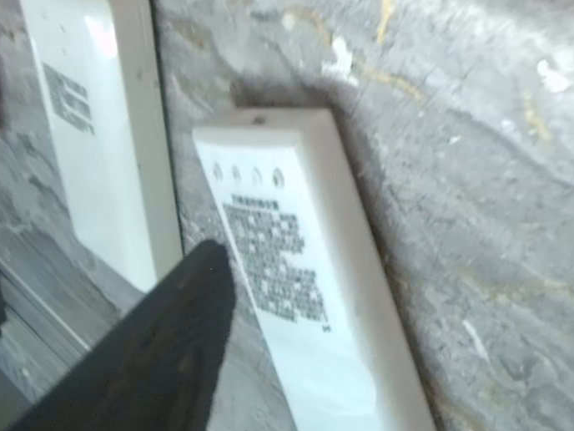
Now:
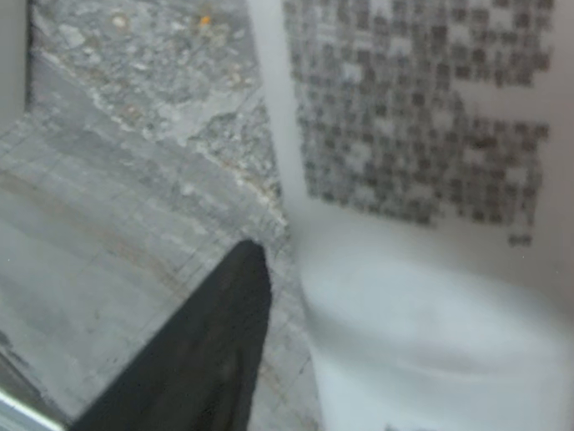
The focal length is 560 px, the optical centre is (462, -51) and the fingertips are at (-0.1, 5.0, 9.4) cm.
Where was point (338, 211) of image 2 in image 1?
[266, 313]
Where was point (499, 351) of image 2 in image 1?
[346, 396]
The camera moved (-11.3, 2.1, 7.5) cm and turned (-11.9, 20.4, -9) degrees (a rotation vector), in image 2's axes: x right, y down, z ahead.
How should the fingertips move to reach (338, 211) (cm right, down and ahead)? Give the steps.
Match in image 1: (266, 313)
Lens distortion: small
Without the rotation = (266, 313) rotated by (11.9, -20.4, 9) degrees = (-19, 172)
Parallax in x = -19 − 338 = -357 px
Pixels from centre = -19 − 462 = -481 px
Depth = (focal length × move right − pixels from centre × move ahead) ÷ parallax = (560 × (-11.3) − (-481) × 7.5) ÷ (-357) = (-6328 − (-3607.5)) ÷ (-357) = -2720.5 ÷ (-357) = 7.6 cm
Right of the camera ≈ -1.7 cm
Down from the camera ≈ 3.3 cm
Offset = (right, down, depth) − fingertips = (-1.7, 3.3, 7.6) − (-0.1, 5.0, 9.4) = (-1.6, -1.7, -1.8) cm
Between the fingers? no
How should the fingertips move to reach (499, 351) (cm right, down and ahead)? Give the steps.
Match in image 1: (346, 396)
Lens distortion: small
Without the rotation = (346, 396) rotated by (11.9, -20.4, 9) degrees = (79, 246)
Parallax in x = 79 − 499 = -420 px
Pixels from centre = 79 − 462 = -383 px
Depth = (focal length × move right − pixels from centre × move ahead) ÷ parallax = (560 × (-11.3) − (-383) × 7.5) ÷ (-420) = (-6328 − (-2872.5)) ÷ (-420) = -3455.5 ÷ (-420) = 8.2 cm
Right of the camera ≈ 0.6 cm
Down from the camera ≈ 5.5 cm
Offset = (right, down, depth) − fingertips = (0.6, 5.5, 8.2) − (-0.1, 5.0, 9.4) = (0.7, 0.5, -1.2) cm
Between the fingers? yes
